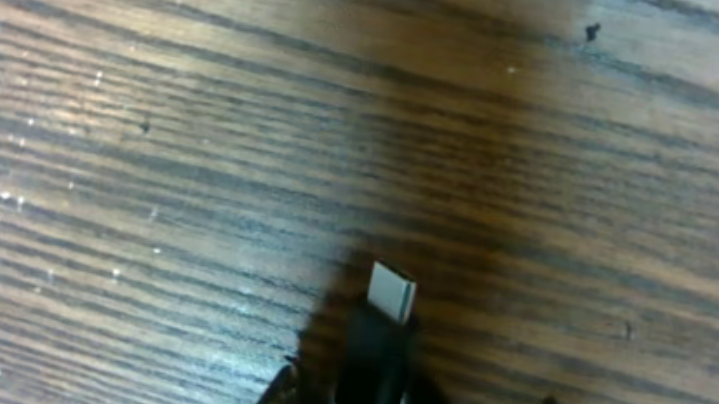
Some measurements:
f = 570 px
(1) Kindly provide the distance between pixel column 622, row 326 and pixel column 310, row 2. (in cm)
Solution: roughly 6.9 centimetres
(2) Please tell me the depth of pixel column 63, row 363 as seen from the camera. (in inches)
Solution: roughly 4.3 inches
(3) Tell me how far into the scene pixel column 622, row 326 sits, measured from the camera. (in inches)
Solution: roughly 3.5 inches
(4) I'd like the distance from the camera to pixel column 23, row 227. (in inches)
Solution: roughly 4.0 inches
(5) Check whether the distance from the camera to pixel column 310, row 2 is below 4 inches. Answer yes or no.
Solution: yes
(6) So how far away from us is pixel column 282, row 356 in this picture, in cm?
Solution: roughly 10.0 centimetres
